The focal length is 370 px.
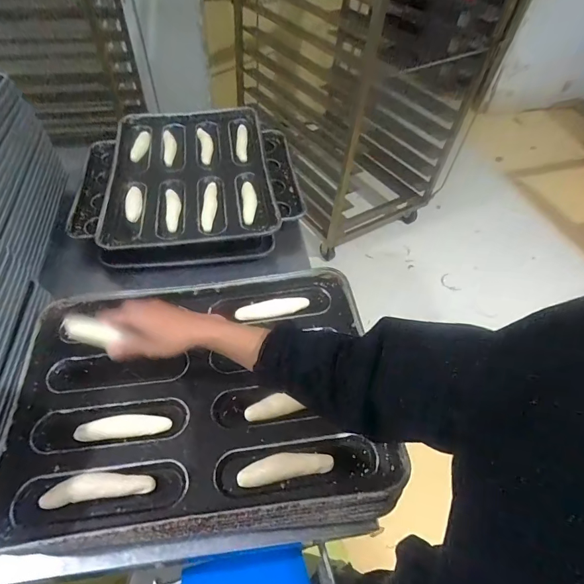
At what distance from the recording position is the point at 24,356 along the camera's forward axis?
1.817 feet

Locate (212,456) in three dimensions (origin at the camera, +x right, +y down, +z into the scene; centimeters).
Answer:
(-10.7, 22.0, 48.5)

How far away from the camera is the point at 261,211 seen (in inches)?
34.17

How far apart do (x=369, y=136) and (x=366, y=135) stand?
30mm

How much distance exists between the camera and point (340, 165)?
1.95 metres

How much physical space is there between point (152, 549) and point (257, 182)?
0.79 metres

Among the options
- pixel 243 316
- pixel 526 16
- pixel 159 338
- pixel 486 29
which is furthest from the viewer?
pixel 526 16

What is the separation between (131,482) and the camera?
1.489 ft

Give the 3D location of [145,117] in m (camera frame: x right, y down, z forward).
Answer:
(-0.438, -0.518, 1.110)

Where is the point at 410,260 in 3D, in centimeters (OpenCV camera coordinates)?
(70.0, -18.4, 226.9)

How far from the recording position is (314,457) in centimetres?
48.3

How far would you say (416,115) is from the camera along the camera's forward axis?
6.979 feet

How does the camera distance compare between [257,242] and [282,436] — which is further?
[257,242]

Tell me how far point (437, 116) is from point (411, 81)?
396 mm

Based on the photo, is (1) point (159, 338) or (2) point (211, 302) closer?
(1) point (159, 338)

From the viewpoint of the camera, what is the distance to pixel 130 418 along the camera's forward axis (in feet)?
1.66

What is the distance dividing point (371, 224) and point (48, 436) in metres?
1.98

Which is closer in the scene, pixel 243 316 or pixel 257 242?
pixel 243 316

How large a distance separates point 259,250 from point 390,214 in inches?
64.44

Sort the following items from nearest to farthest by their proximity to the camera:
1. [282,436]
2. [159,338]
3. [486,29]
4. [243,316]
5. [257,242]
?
1. [159,338]
2. [282,436]
3. [243,316]
4. [257,242]
5. [486,29]

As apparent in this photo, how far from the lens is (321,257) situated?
2.19 m

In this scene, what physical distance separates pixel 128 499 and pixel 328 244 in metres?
1.84

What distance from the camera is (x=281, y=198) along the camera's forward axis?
0.95 metres
